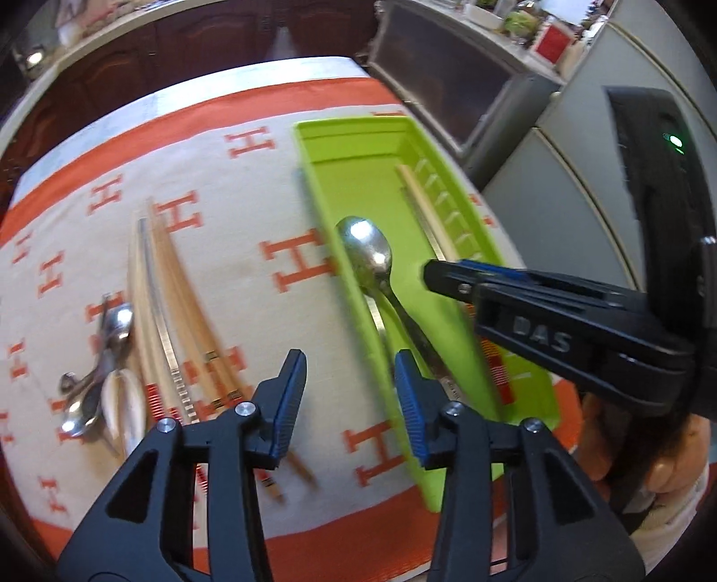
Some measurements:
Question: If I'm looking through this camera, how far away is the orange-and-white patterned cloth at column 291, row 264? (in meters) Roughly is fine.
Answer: 0.21

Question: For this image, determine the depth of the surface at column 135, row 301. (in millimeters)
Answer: 171

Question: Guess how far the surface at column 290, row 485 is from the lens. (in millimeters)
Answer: 145

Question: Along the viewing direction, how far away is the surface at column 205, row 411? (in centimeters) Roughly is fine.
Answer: 15

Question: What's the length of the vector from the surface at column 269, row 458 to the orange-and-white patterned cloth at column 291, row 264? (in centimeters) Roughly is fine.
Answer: 16

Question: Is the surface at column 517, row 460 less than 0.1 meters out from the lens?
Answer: Yes

